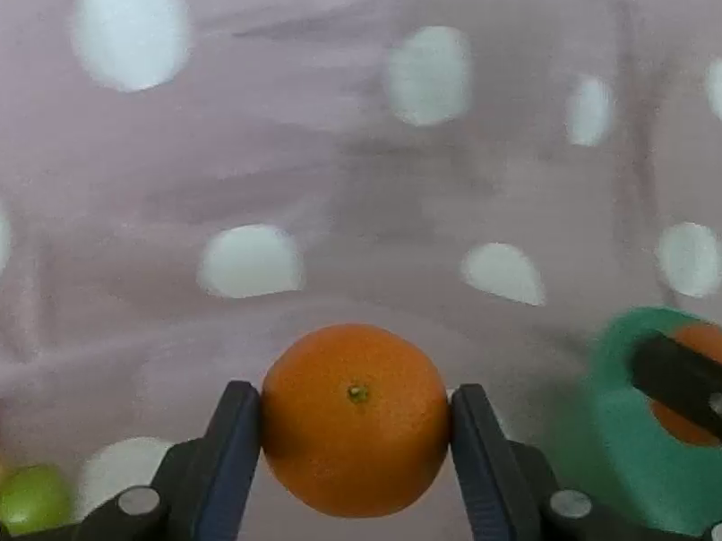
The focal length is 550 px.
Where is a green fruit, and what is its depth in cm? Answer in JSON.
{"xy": [34, 501], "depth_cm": 20.2}
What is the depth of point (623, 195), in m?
0.474
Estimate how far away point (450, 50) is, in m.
0.351
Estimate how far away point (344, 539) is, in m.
0.252
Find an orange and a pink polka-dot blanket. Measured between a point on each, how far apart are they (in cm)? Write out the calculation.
Orange: at (352, 403), depth ≈ 10.9 cm
Pink polka-dot blanket: at (58, 92), depth ≈ 26.3 cm
Offset in the image plane ≈ 20.7 cm
Depth offset = 26.3 − 10.9 = 15.4 cm
Straight-line distance = √(offset in the image plane² + depth offset²) = √(20.7² + 15.4²) = 25.8 cm
